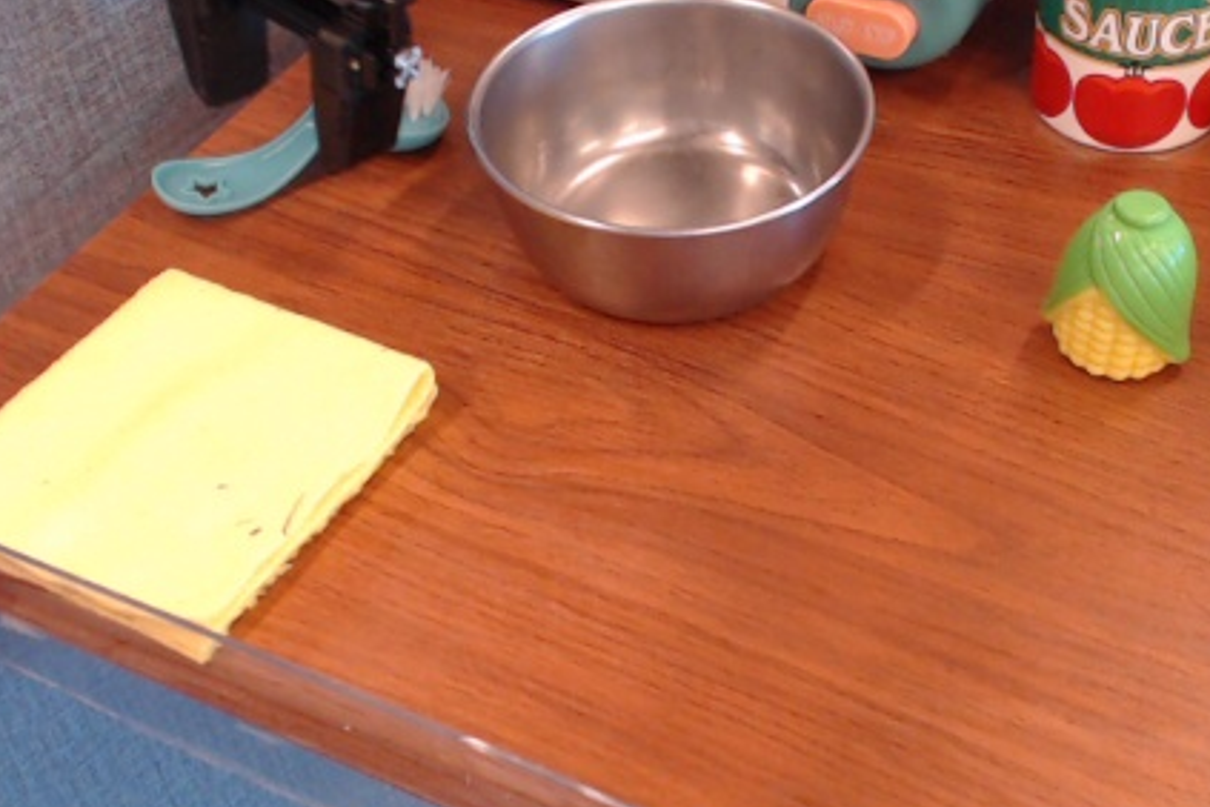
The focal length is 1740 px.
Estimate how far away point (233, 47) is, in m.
0.55
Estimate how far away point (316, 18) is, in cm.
51.1
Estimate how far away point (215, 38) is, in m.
0.54
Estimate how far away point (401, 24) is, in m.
0.50
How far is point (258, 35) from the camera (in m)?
0.56
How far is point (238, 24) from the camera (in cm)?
54.8
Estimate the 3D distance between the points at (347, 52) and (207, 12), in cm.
6.8
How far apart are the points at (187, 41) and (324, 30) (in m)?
0.06
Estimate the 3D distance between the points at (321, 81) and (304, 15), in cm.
2.2
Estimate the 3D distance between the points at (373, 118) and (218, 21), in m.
0.06
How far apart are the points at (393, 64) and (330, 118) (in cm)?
3.0
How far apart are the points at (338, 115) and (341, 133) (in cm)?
0.6
